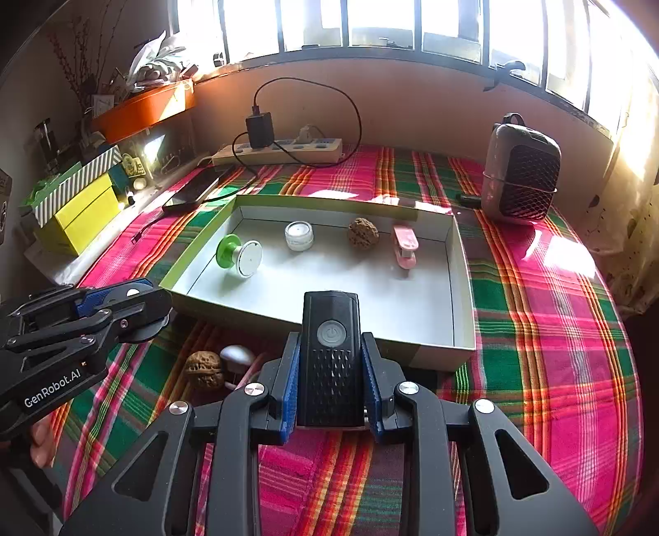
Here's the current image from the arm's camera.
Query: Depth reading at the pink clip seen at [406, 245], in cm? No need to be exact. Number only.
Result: 21
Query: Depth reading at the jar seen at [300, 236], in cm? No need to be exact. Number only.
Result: 24
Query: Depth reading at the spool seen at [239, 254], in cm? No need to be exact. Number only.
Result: 20
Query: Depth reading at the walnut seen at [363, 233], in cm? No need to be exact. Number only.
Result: 23
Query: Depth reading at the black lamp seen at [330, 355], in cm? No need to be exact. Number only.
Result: 10
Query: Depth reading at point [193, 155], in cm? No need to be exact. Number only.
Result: 53
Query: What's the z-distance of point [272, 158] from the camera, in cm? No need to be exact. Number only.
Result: 42
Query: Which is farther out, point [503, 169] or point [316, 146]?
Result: point [316, 146]
